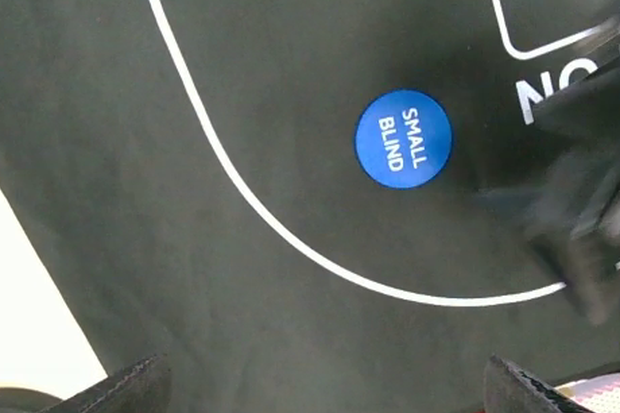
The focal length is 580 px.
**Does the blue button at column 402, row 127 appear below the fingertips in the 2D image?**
No.

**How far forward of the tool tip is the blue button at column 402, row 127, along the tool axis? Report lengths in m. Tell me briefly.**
Something like 0.166 metres.

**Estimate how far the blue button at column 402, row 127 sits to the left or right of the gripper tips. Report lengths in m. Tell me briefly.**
Maybe 0.031 metres right.

